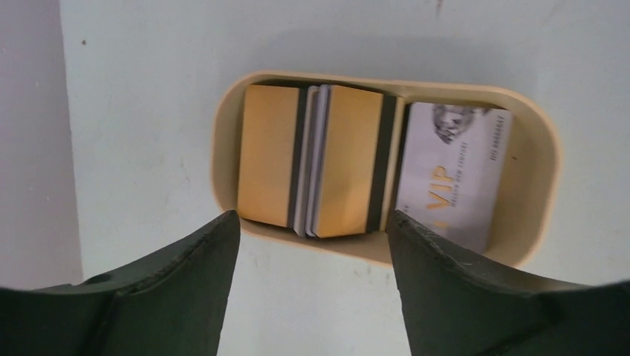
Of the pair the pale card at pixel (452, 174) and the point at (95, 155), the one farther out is the point at (95, 155).
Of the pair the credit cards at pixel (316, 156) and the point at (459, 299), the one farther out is the credit cards at pixel (316, 156).
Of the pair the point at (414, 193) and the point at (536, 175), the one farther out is the point at (414, 193).
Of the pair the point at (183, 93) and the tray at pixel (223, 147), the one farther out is the point at (183, 93).
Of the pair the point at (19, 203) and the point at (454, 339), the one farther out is the point at (19, 203).
